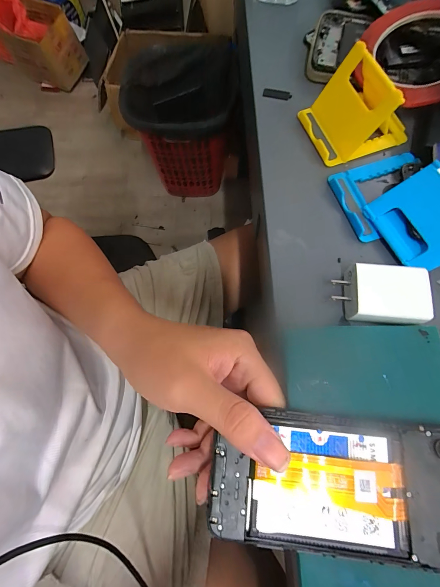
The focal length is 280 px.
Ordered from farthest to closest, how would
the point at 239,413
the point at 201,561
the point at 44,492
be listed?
the point at 201,561
the point at 44,492
the point at 239,413

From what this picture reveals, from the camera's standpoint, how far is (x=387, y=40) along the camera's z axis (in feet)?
0.869

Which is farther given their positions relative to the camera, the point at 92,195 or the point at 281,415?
the point at 92,195

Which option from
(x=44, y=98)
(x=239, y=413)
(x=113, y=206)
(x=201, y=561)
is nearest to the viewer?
(x=239, y=413)

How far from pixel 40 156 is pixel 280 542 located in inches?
21.66

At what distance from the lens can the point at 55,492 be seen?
0.902ft

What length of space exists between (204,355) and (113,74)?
1187 mm

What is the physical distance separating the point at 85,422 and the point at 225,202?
90.9 centimetres

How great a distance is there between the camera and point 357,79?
25.3 centimetres

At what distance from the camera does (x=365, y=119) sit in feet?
0.753

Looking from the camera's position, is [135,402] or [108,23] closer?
[135,402]

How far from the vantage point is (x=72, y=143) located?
1.160m

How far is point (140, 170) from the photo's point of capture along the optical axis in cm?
119.8

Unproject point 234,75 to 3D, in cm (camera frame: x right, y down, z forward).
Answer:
(4.1, -62.8, 80.4)

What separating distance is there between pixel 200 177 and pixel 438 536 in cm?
99.3

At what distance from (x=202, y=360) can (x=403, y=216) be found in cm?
19.6

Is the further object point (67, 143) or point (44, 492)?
point (67, 143)

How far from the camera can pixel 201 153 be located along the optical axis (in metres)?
0.837

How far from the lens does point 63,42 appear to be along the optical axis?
1.186m

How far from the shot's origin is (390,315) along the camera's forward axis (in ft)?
0.632

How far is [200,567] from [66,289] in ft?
1.250

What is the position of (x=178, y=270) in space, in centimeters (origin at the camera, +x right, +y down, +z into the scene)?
(-7.3, -4.0, 48.7)

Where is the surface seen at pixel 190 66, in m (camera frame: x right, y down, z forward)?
(-0.087, -0.671, 0.822)
